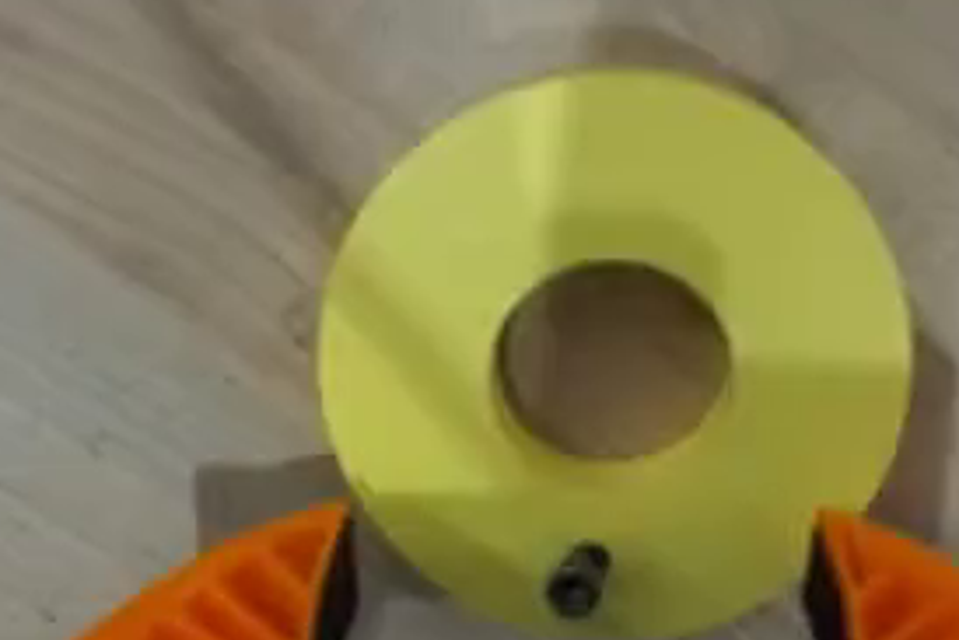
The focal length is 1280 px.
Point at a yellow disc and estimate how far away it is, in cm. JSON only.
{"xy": [614, 162], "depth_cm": 18.1}
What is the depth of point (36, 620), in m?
0.230
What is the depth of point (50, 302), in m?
0.208
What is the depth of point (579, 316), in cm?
20.3
